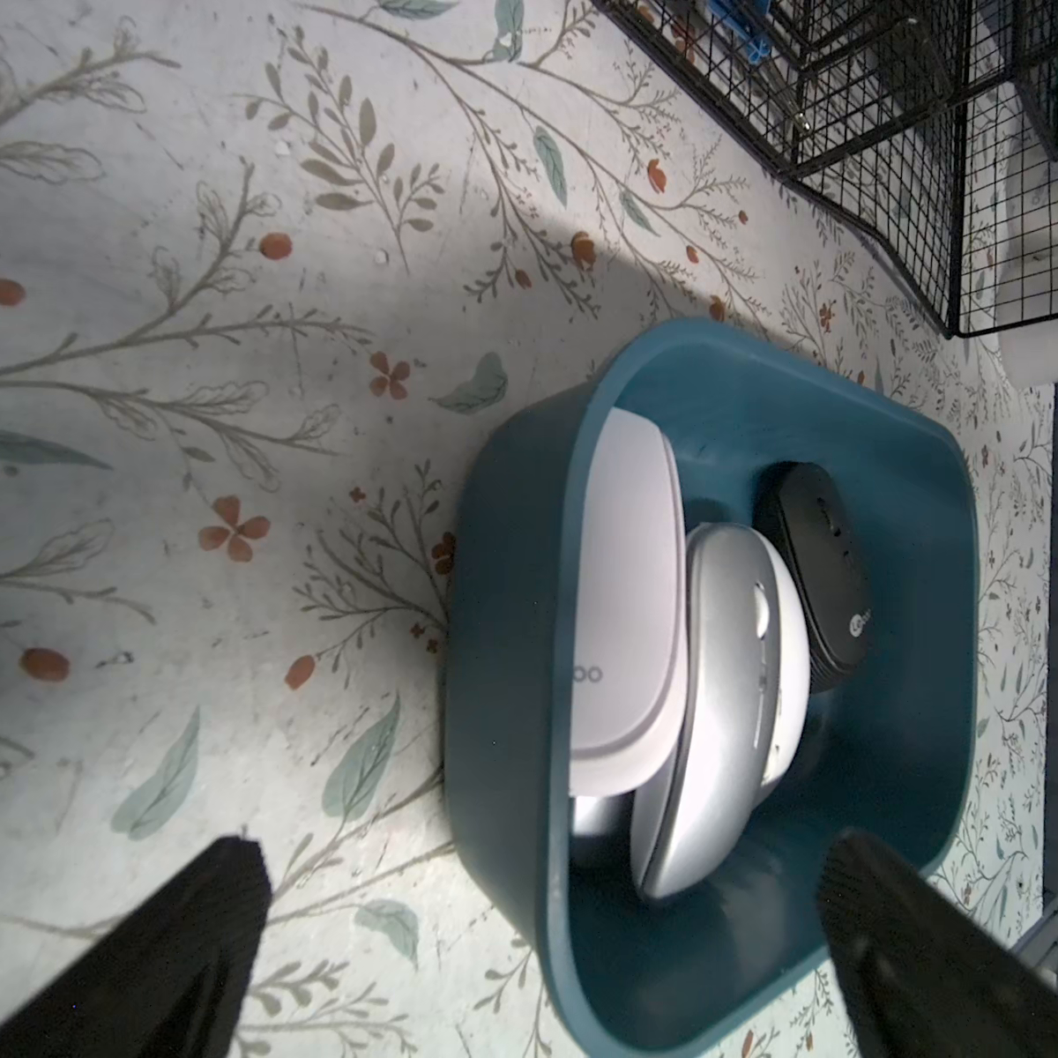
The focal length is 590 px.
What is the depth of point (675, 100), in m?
0.236
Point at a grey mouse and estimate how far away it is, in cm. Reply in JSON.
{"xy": [697, 799], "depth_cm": 16.6}
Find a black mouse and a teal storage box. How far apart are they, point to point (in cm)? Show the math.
Black mouse: pixel (803, 523), depth: about 25.4 cm
Teal storage box: pixel (656, 975), depth: about 15.6 cm
Gap across the image: about 14.0 cm
Depth gap = 25.4 - 15.6 = 9.8 cm
Total distance = sqrt(gap across the image^2 + depth gap^2) = sqrt(14.0^2 + 9.8^2) = 17.1 cm
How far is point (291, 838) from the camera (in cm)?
14.6
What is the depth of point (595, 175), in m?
0.209
